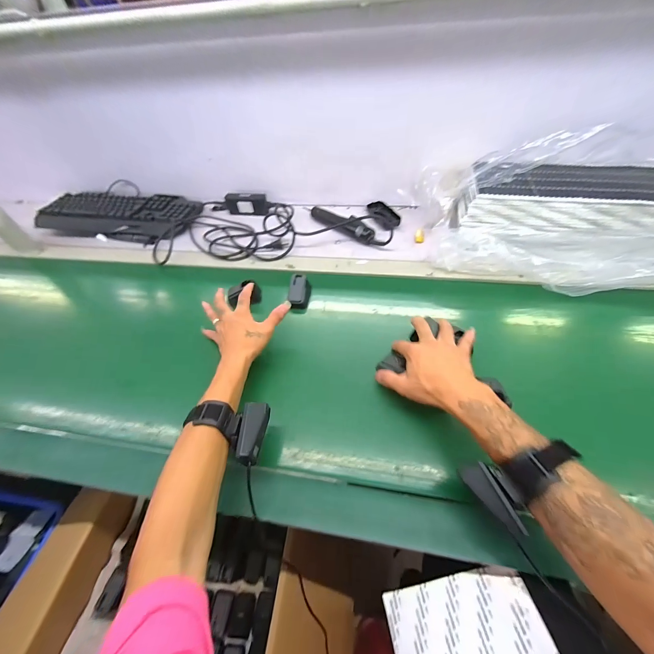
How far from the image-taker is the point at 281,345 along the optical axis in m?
0.599

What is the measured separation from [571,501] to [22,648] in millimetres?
856

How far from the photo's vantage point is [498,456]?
0.935 feet

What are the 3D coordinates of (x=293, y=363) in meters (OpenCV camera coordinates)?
(-0.075, 0.083, 0.625)

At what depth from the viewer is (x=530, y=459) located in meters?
0.265

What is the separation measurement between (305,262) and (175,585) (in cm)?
54.9

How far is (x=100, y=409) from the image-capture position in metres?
1.515

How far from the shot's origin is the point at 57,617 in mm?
489

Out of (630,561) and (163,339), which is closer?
(630,561)

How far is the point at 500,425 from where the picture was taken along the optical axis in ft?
0.960

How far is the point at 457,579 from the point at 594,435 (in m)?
1.460

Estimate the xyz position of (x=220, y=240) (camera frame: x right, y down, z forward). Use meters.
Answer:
(-0.268, -0.217, 0.693)

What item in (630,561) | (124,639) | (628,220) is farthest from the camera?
(628,220)

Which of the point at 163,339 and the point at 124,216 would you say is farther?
the point at 163,339

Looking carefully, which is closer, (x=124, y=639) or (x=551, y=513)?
(x=124, y=639)

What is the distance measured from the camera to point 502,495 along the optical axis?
0.280 metres

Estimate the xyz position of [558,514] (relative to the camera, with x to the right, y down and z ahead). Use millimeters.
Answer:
(205, 166, 245)

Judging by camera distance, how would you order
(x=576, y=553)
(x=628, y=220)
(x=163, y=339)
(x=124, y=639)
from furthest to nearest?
(x=163, y=339) > (x=628, y=220) > (x=576, y=553) > (x=124, y=639)

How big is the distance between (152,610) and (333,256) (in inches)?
23.48

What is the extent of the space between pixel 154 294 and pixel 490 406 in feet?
5.214

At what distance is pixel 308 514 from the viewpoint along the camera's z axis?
36.0cm

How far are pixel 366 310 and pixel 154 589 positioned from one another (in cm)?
45.5

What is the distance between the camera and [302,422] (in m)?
0.654
